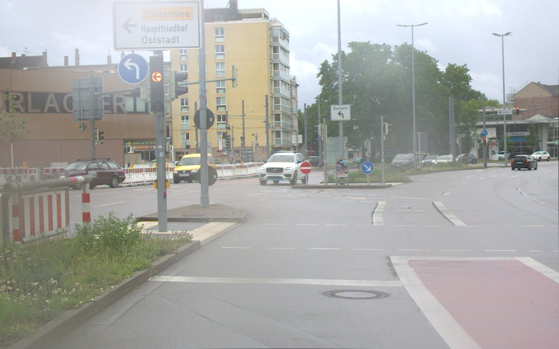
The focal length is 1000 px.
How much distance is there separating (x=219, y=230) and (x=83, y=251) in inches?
320

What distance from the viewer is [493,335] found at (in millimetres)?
8528

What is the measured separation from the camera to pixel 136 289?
10760mm

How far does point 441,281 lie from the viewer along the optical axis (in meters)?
12.3

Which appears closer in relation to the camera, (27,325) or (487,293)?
(27,325)

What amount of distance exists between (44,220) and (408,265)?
507 centimetres

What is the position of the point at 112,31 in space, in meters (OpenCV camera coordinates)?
(-3.18, -2.67, 19.18)

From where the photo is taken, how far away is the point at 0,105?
6627cm

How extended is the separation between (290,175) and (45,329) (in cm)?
4579

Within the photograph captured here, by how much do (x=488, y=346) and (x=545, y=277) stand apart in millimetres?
4871

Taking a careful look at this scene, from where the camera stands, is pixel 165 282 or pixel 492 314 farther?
pixel 165 282

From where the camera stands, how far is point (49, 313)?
8226 mm

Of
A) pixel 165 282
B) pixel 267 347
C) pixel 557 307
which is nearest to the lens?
pixel 267 347

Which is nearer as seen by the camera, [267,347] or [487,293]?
[267,347]

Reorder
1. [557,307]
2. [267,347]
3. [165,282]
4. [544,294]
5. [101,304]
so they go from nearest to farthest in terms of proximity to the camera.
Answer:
[267,347], [101,304], [557,307], [544,294], [165,282]

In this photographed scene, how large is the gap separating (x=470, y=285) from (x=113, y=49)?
32.7ft

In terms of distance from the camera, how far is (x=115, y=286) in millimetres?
10225

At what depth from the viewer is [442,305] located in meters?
10.2

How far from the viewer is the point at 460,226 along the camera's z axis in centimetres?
2168

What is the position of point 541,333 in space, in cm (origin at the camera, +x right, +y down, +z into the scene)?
(232, 142, 879)

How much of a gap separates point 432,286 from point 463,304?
1390mm

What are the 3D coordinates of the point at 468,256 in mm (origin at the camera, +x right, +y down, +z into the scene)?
(2954, 1306, 15416)

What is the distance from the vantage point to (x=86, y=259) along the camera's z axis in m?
12.4
